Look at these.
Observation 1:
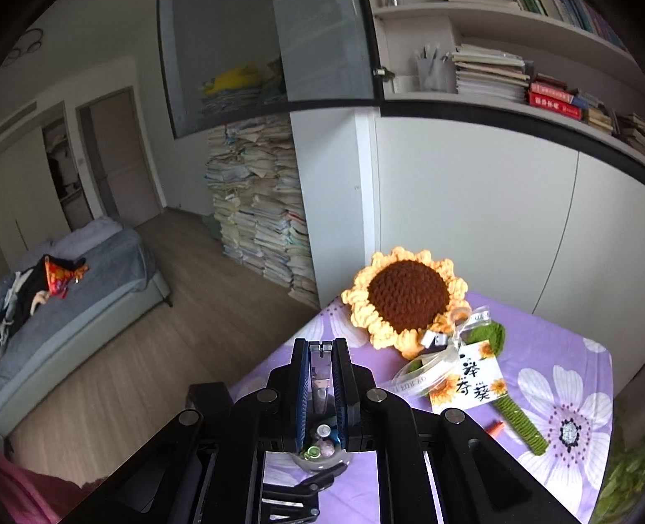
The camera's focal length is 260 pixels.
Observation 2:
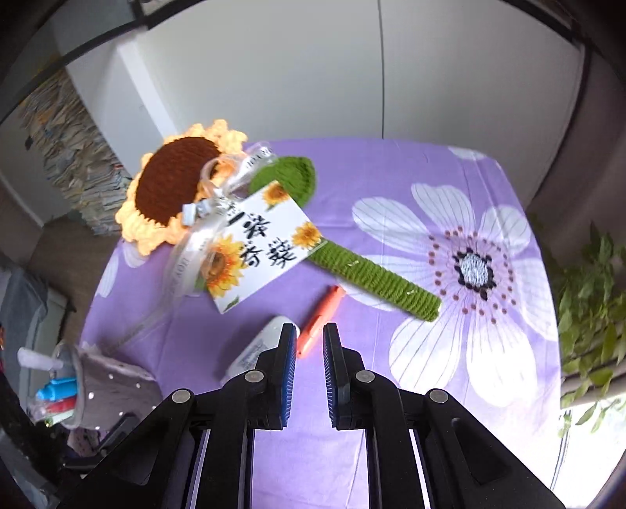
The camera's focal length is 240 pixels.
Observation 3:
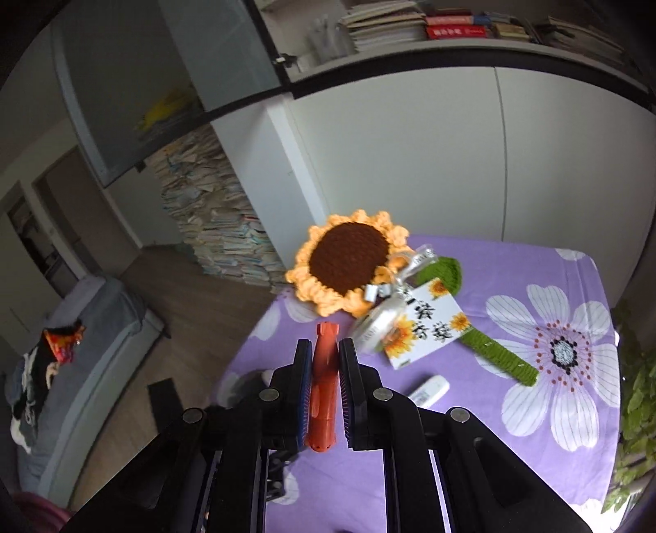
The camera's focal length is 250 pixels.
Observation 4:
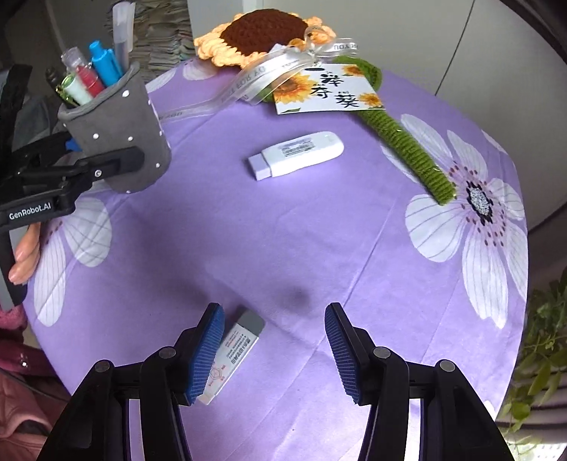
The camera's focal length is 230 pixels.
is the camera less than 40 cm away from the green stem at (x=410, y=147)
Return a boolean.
True
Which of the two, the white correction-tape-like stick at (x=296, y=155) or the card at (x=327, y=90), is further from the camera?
The card.
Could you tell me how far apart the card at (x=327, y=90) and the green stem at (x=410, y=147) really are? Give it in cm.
10.0 cm.
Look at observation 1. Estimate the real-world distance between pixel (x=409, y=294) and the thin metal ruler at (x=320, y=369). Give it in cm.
27.0 cm.
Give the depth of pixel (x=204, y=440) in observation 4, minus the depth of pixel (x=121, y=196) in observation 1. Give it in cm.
-256.2 cm.
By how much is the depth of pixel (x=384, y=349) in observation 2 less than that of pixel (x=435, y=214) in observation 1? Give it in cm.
45.2 cm.
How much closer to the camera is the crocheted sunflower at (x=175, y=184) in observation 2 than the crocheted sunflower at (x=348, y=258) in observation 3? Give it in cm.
13.7 cm.
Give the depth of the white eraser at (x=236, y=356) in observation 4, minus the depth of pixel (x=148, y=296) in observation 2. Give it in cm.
-11.1 cm.
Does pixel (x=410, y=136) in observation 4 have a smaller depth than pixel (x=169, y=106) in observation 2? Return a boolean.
True
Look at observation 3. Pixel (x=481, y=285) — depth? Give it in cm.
33.1 cm.
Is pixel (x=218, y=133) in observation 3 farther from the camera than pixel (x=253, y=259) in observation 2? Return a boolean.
True
